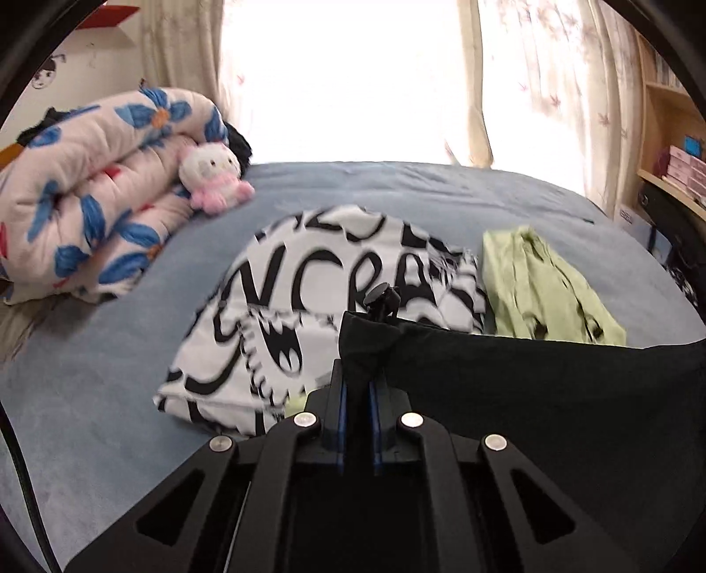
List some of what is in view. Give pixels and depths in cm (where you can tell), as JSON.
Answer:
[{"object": "crumpled light green garment", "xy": [543, 287]}, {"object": "small black cord toggle", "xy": [383, 300]}, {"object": "white-and-pink plush toy", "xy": [212, 176], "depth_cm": 53.5}, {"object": "large black fabric garment", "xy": [552, 388]}]

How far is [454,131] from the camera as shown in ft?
2.730

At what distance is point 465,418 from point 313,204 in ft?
1.622

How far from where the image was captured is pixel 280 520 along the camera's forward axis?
38 millimetres

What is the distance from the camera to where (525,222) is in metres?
0.395

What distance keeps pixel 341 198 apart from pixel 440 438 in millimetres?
528

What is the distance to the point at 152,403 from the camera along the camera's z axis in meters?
0.203

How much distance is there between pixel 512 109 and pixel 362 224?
38.64 inches

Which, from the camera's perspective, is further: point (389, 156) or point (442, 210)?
point (389, 156)

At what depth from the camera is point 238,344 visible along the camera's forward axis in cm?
22.4

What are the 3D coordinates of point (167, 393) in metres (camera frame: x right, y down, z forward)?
(-0.160, 0.083, 0.183)

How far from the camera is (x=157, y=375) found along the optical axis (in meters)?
0.229

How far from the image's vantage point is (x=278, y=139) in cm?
91.5

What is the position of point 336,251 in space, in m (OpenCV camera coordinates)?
(-0.016, -0.049, 0.278)

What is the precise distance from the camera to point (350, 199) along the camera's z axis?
0.519m

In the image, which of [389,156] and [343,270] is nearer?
[343,270]

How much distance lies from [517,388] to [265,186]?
29.51 inches

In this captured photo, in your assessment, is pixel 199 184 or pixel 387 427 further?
pixel 199 184
